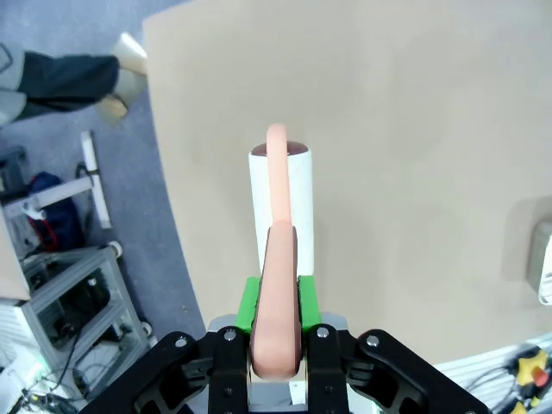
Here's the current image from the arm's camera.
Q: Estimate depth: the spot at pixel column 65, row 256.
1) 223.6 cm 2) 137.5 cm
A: 2)
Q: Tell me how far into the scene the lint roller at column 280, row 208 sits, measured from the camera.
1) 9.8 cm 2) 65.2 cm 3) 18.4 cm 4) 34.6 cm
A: 3)
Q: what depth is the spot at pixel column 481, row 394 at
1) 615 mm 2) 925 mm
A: 1)
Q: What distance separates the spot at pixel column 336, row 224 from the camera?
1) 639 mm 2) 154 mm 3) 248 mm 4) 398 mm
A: 4)
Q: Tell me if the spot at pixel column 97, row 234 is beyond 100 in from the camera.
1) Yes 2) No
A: 2)
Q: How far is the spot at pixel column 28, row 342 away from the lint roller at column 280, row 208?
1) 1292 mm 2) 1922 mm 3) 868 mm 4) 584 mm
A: 1)
